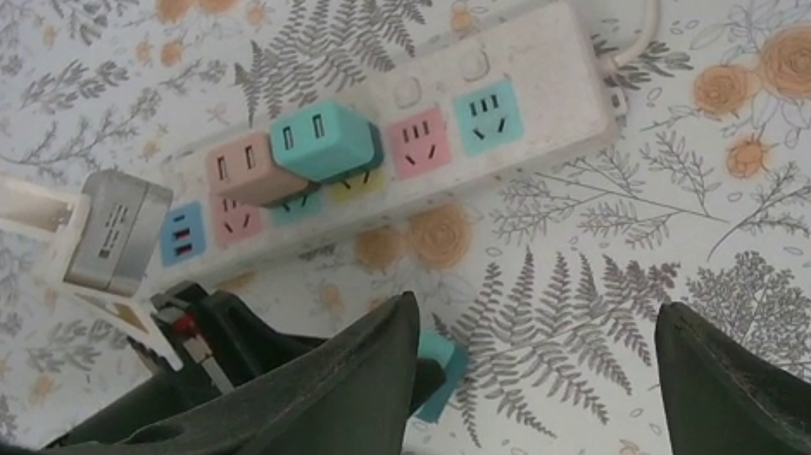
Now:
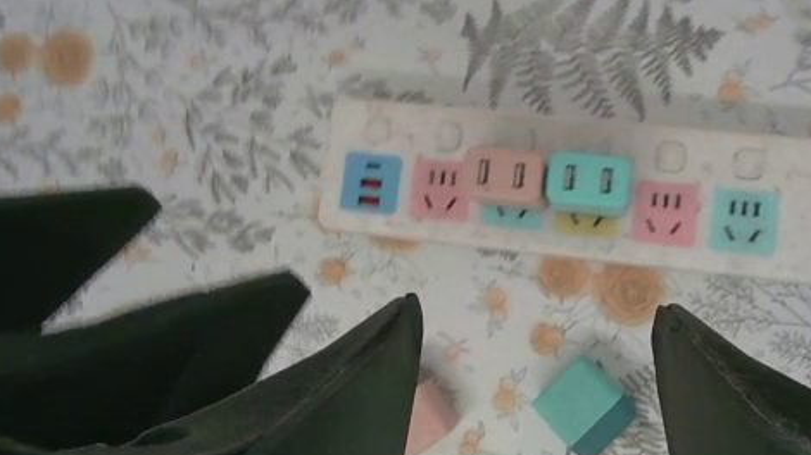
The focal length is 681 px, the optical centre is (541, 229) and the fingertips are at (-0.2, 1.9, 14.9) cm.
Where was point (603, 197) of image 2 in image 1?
[319, 140]
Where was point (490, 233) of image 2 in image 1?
[285, 231]
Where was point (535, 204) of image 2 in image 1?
[291, 181]
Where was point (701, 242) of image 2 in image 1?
[457, 153]
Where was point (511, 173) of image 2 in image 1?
[244, 158]
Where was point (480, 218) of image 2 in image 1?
[272, 221]
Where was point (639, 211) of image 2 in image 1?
[396, 151]
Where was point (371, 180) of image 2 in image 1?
[181, 231]
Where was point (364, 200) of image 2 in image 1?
[181, 251]
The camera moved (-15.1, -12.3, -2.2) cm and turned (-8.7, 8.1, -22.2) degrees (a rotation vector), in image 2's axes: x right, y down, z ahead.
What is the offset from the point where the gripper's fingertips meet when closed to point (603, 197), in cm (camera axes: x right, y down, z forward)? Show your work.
In image 1: (319, 140)
Lens distortion: small
Corrected for the turn = (319, 140) rotated by (8.7, -8.1, 22.2) degrees = (274, -80)
Shift in x = 274 - 603 = -329 px
Pixels from centre = 274 - 541 = -267 px
Depth = (focal length * move right - pixels from centre * move ahead) / shift = (681 * (-15.1) - (-267) * (-2.2)) / (-329) = (-10283.1 - 587.4) / (-329) = -10870.5 / (-329) = 33.0 cm
Right of the camera = (x - centre x) * depth / focal length = (603 - 541) * 33.0 / 681 = 3.0 cm
Down from the camera = (y - centre y) * depth / focal length = (197 - 229) * 33.0 / 681 = -1.6 cm
Offset = (right, down, depth) - fingertips = (3.0, -1.6, 33.0) - (-0.2, 1.9, 14.9) = (3.2, -3.5, 18.1) cm
Would closing now pinch that exact spot? no
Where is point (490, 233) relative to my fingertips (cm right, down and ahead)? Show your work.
In image 1: (285, 231)
Lens distortion: small
Corrected for the turn = (285, 231) rotated by (8.7, -8.1, 22.2) degrees = (204, 0)
Shift in x = 204 - 490 = -286 px
Pixels from centre = 204 - 541 = -337 px
Depth = (focal length * move right - pixels from centre * move ahead) / shift = (681 * (-15.1) - (-337) * (-2.2)) / (-286) = (-10283.1 - 741.4) / (-286) = -11024.5 / (-286) = 38.5 cm
Right of the camera = (x - centre x) * depth / focal length = (490 - 541) * 38.5 / 681 = -2.9 cm
Down from the camera = (y - centre y) * depth / focal length = (233 - 229) * 38.5 / 681 = 0.2 cm
Offset = (right, down, depth) - fingertips = (-2.9, 0.2, 38.5) - (-0.2, 1.9, 14.9) = (-2.7, -1.7, 23.6) cm
Would closing now pinch that exact spot? no
